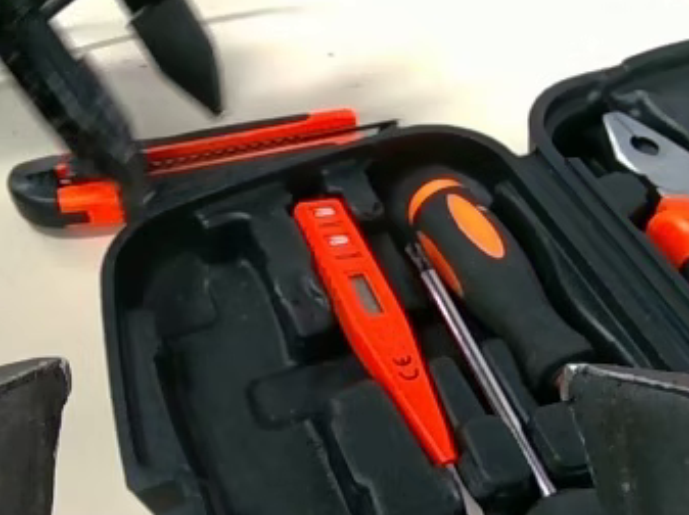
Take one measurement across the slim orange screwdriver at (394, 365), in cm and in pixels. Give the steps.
Real span ≈ 1.5 cm
Edges: (372, 376), (420, 353)
Span in pixels = sqrt((420 - 372)^2 + (376 - 353)^2) = 53 px
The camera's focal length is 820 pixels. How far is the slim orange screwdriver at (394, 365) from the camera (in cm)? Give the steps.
Depth = focal length * real span / span in pixels = 820 * 1.5 / 53 = 23.2 cm
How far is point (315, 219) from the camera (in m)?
0.26
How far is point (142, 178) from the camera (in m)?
0.29
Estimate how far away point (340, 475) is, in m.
0.22
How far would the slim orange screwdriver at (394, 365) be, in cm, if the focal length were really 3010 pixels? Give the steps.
Depth = focal length * real span / span in pixels = 3010 * 1.5 / 53 = 85.2 cm
